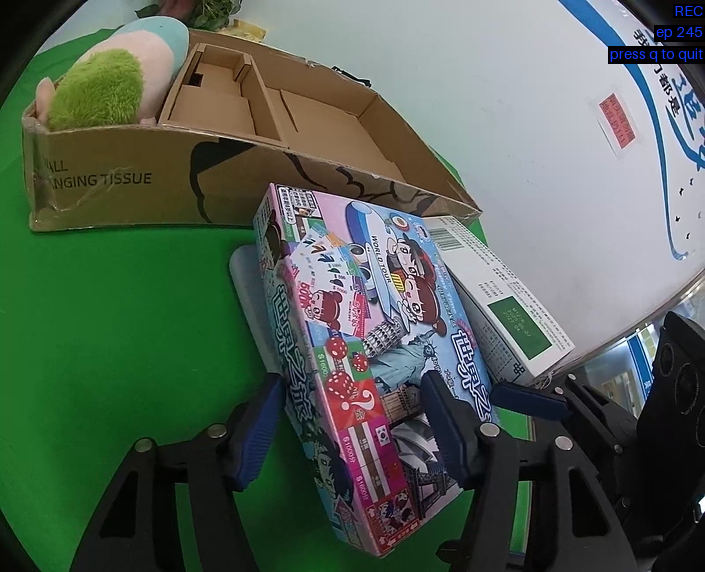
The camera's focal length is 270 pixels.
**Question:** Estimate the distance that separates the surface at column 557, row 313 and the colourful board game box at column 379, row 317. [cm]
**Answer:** 186.1 cm

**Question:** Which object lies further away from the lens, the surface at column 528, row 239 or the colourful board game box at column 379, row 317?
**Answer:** the surface at column 528, row 239

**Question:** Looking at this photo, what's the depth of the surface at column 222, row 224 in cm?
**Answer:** 18.4 cm

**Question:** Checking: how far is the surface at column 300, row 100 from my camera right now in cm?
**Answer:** 37.6 cm

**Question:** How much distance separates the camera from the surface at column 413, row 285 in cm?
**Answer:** 15.9 cm

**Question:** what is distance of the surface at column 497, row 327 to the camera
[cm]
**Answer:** 17.0 cm

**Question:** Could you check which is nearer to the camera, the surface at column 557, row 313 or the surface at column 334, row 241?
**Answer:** the surface at column 334, row 241

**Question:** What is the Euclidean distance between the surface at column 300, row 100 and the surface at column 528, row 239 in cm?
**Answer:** 117.9 cm

